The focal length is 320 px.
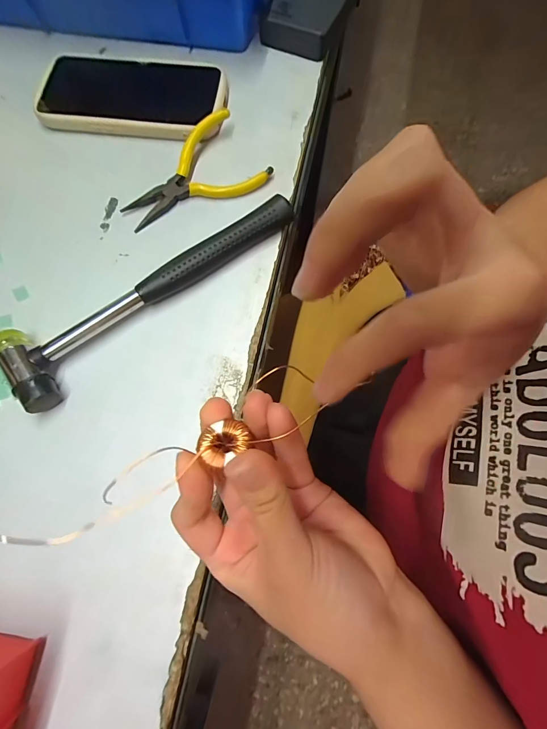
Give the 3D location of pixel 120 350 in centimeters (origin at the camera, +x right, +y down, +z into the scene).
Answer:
(-11.1, -1.1, 23.6)

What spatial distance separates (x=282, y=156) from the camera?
28.0 cm

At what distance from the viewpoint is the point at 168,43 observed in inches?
12.47

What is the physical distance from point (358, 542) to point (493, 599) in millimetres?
68

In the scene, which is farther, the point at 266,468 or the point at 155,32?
the point at 155,32

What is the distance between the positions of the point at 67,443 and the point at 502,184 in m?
1.64

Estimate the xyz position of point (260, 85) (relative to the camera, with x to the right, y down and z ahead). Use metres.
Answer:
(-0.013, -0.283, 0.328)

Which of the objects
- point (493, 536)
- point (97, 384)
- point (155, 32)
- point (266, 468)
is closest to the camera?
point (266, 468)

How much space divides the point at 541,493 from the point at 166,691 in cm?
23.0

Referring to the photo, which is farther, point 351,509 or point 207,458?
point 351,509

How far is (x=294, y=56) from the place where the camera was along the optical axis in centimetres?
31.2

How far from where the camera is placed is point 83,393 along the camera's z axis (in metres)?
0.23

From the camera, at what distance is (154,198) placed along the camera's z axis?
26.5 centimetres

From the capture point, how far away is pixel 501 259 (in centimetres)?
10.7

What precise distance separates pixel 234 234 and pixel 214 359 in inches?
3.71

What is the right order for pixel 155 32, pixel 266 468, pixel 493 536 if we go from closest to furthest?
pixel 266 468
pixel 493 536
pixel 155 32

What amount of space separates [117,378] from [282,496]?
16.0 centimetres

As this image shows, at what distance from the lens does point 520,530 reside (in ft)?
0.50

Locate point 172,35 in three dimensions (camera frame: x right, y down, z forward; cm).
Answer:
(-9.5, -31.1, 30.6)

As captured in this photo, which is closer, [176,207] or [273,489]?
[273,489]

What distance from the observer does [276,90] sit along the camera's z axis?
12.87 inches

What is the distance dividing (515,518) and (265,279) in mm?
211

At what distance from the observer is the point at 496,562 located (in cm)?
15.3
